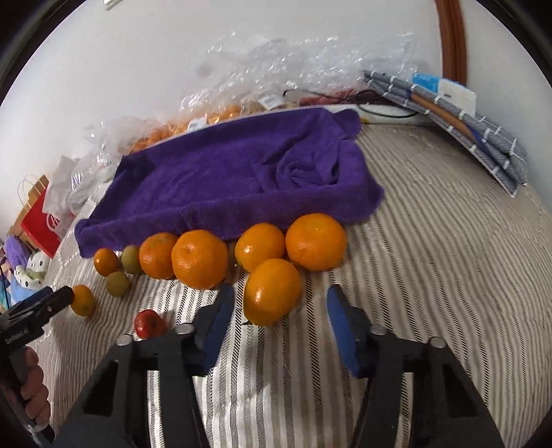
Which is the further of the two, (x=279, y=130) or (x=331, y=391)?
(x=279, y=130)

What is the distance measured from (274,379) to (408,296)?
9.7cm

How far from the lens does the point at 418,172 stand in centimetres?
19.6

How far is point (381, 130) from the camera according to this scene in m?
0.28

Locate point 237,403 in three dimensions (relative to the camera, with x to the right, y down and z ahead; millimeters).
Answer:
(-25, 97, 92)

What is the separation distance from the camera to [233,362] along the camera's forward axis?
110 mm

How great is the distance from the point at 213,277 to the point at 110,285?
114 millimetres

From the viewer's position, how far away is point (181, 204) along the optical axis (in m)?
0.22

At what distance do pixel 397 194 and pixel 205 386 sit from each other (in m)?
0.22

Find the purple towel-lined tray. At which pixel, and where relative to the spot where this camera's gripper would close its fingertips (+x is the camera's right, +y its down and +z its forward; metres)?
(242, 165), offset (-0.047, -0.120, 0.117)

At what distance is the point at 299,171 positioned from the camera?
205mm

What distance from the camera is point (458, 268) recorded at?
4.61 inches

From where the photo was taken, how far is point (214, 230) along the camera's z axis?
0.543 feet

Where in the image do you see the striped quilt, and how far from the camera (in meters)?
(449, 241), 0.133 meters

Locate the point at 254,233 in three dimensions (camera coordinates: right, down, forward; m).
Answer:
(-0.017, -0.001, 0.141)

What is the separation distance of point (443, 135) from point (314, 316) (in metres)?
0.36

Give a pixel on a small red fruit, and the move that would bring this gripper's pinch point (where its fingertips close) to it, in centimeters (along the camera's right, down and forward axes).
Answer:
[149, 324], offset (-9.2, 2.6, -1.1)

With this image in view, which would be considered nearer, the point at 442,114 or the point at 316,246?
the point at 316,246

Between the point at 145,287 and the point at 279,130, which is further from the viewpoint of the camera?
the point at 279,130

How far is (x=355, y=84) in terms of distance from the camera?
0.28 meters
